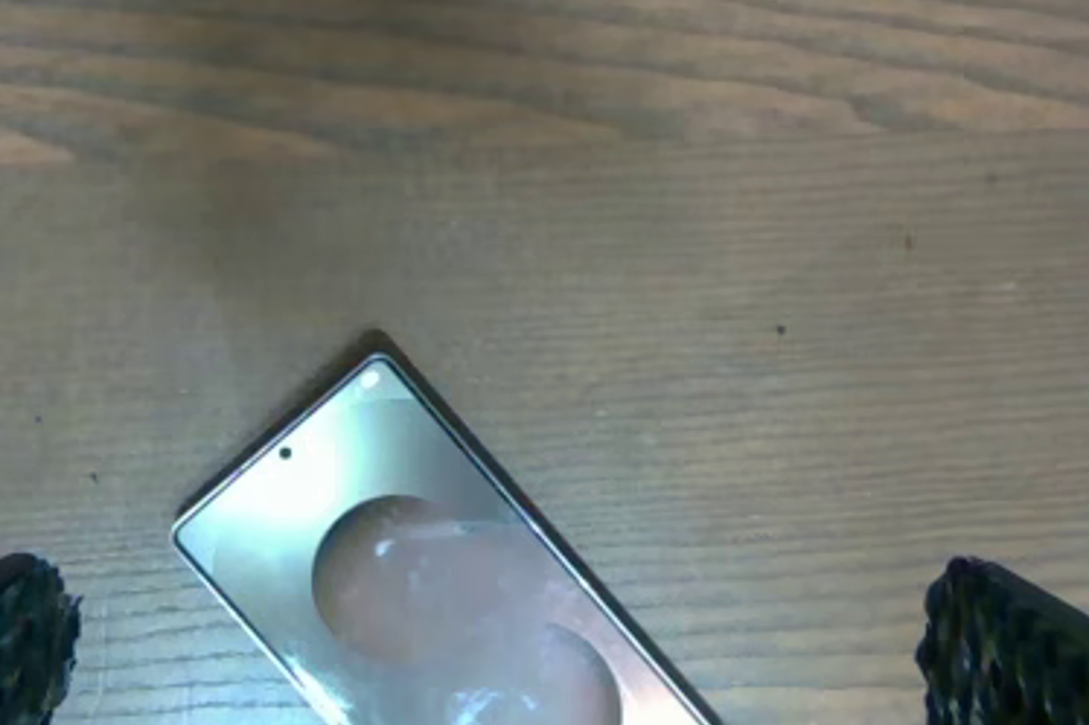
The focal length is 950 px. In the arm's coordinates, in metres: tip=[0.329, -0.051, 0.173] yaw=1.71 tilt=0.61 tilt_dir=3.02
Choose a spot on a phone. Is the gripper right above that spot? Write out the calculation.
Phone: at (365, 540)
Spot straight below the gripper: (391, 482)
Offset right in the image ≈ -0.007 m
Offset up in the image ≈ -0.015 m
Image right, in the arm's axes = (cos(yaw), sin(yaw)) = (cos(1.71), sin(1.71)) = (-0.139, 0.990)
Image up, in the arm's axes = (-sin(yaw), cos(yaw)) = (-0.990, -0.139)
Move = offset right × image right + offset up × image up = -0.007 × (-0.139, 0.990) + (-0.015) × (-0.990, -0.139) = (0.016, -0.005) m
New position = tip + move = (0.329, -0.051) + (0.016, -0.005) = (0.345, -0.056) m
Distance to move = √(0.016² + (-0.005)²) = 0.017 m
Lined up (within 0.02 m)? 0.017 < 0.02, so yes
